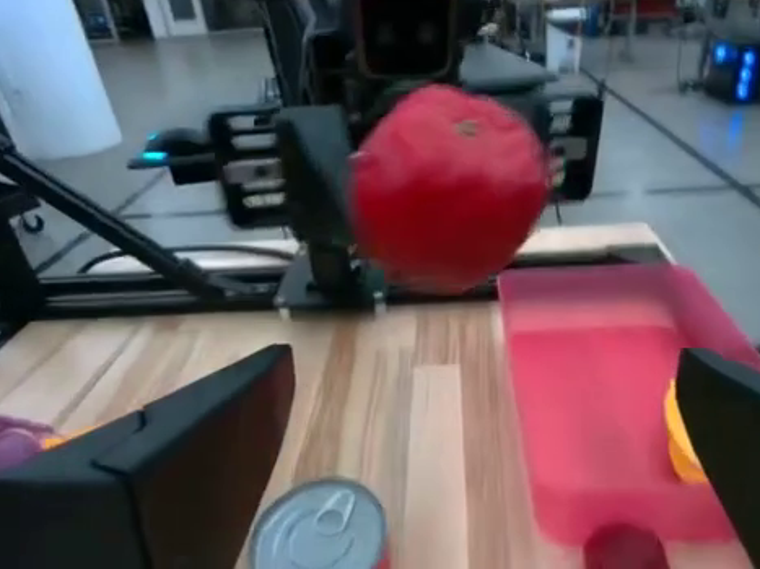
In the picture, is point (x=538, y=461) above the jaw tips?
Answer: No.
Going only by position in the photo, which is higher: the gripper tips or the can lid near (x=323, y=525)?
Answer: The gripper tips are higher in the photo.
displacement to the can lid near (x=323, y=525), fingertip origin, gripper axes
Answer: About 8.3 cm left, 20.8 cm down and 16.0 cm forward.
